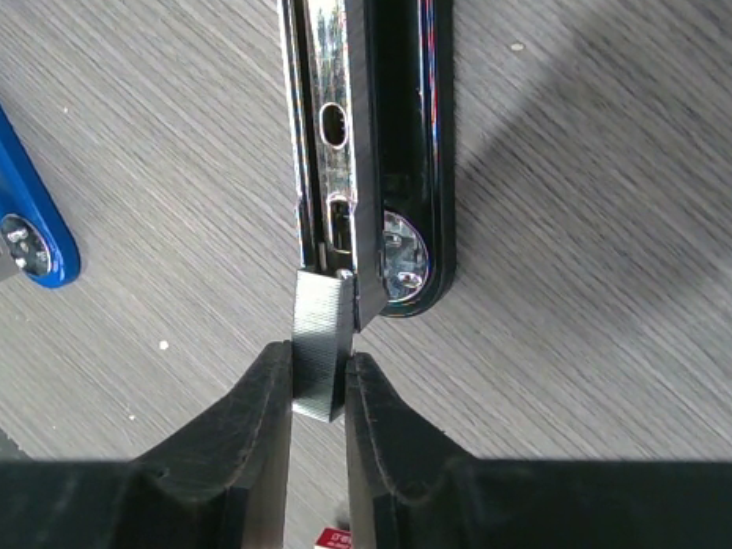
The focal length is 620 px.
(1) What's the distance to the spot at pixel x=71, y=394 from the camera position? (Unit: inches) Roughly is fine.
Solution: That's 12 in.
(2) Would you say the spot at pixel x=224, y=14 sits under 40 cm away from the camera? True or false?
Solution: true
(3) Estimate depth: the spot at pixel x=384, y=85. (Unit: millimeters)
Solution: It's roughly 142 mm from the lens.
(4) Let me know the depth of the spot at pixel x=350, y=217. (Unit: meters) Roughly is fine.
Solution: Roughly 0.13 m from the viewpoint.
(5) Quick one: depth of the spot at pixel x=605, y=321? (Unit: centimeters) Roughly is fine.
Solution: Approximately 16 cm.
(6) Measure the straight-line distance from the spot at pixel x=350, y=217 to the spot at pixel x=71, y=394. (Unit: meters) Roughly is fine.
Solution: Just about 0.24 m.
